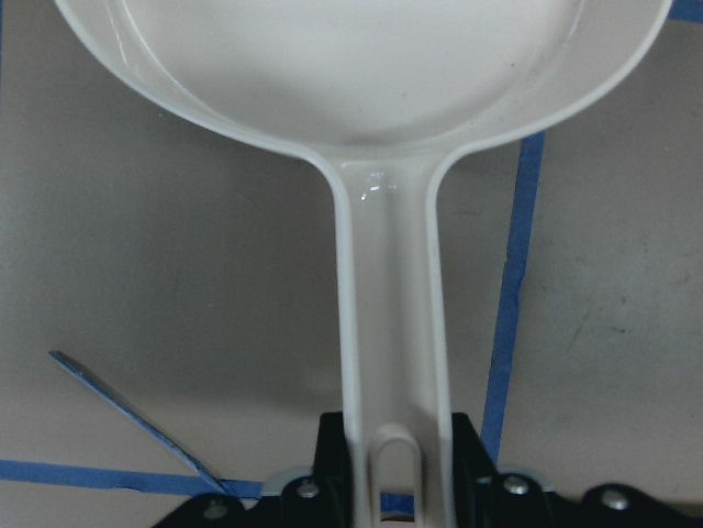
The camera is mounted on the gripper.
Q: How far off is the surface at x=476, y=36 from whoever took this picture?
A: 8 in.
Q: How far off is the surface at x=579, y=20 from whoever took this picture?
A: 7 in.
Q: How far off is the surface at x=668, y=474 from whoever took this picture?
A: 10 in.
